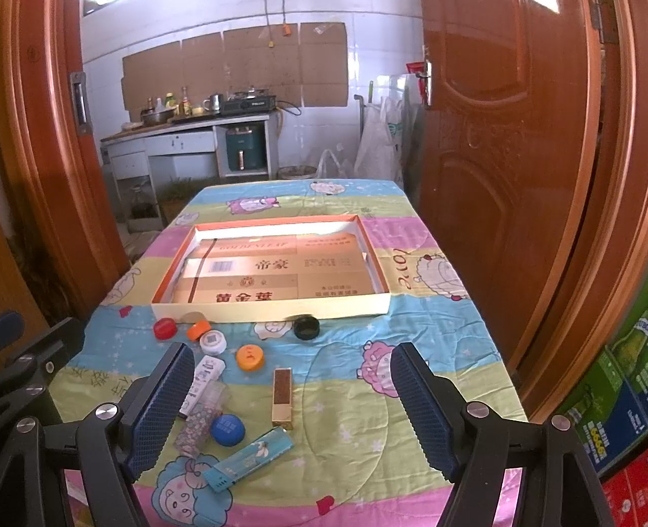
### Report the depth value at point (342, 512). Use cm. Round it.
18 cm

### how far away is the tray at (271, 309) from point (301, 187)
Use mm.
489 mm

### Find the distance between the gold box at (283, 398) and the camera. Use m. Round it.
0.26 m

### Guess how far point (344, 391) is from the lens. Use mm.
283 mm

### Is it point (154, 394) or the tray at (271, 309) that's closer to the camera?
point (154, 394)

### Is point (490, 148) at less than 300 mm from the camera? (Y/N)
N

